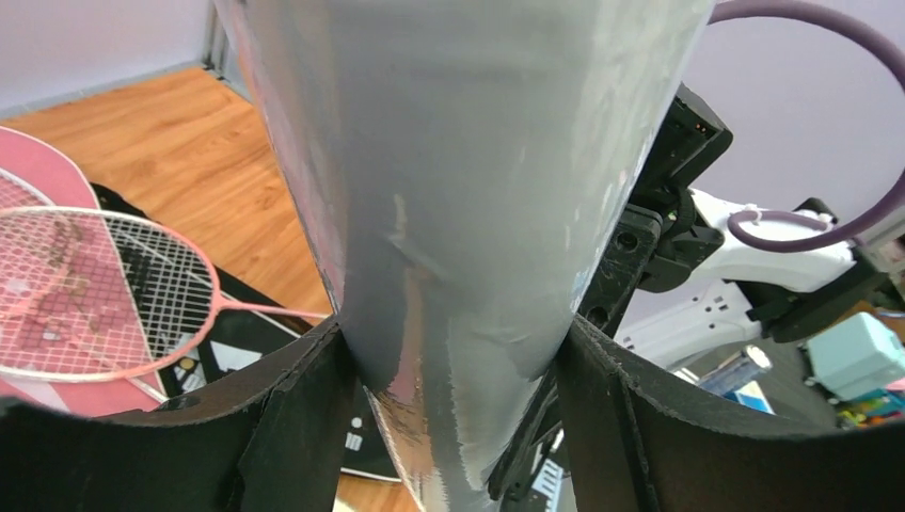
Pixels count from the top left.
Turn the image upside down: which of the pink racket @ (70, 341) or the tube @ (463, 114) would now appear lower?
The tube.
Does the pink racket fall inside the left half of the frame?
Yes.
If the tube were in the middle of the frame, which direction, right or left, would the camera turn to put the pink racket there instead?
Left.
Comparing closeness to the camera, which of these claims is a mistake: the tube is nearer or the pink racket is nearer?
The pink racket is nearer.
